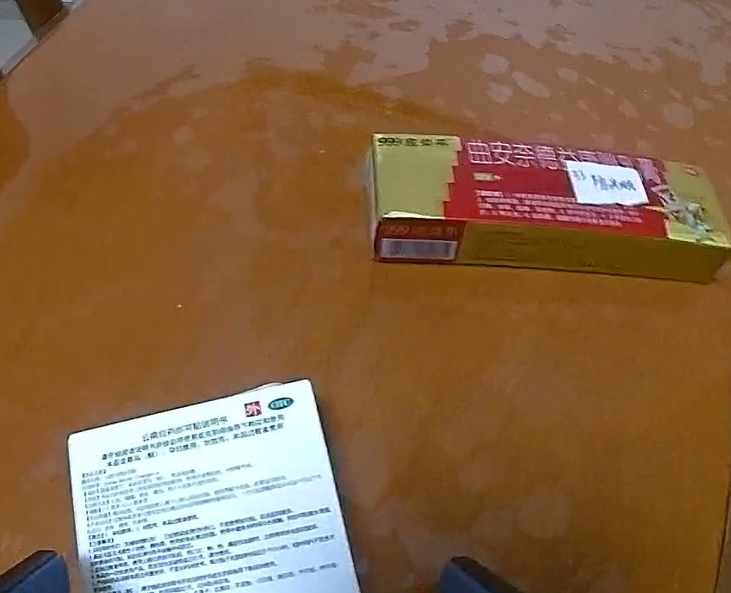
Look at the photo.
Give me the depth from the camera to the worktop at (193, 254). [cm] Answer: 21.5 cm.
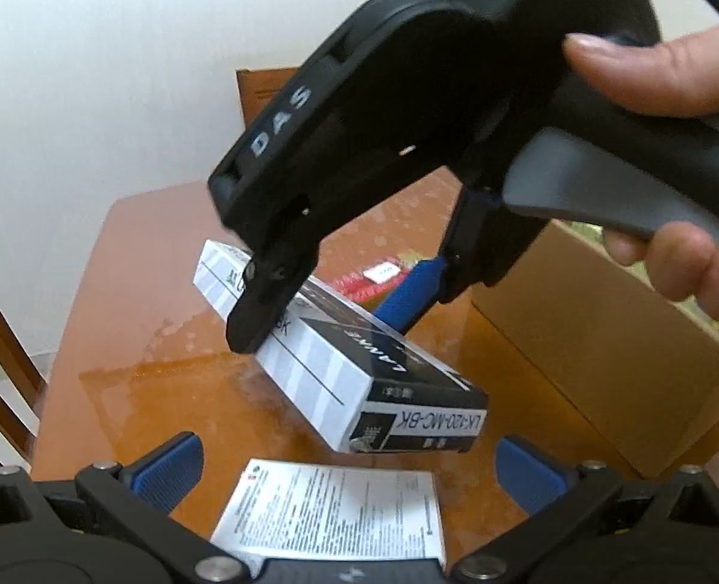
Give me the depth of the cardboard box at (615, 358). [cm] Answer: 23.2 cm.
